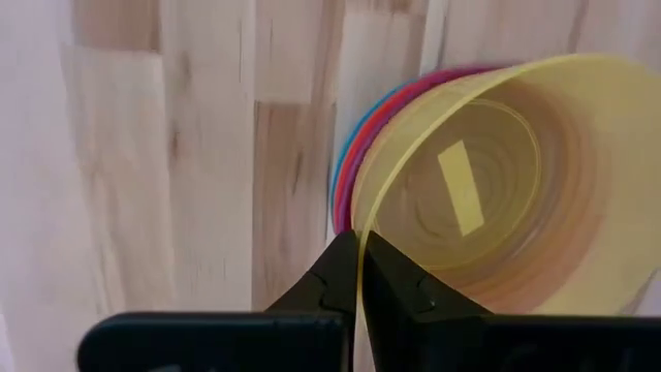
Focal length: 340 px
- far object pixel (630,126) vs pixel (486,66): pixel (486,66)
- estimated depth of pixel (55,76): 16.0 centimeters
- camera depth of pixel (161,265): 20.1 centimeters
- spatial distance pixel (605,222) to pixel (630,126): 4.4 centimeters
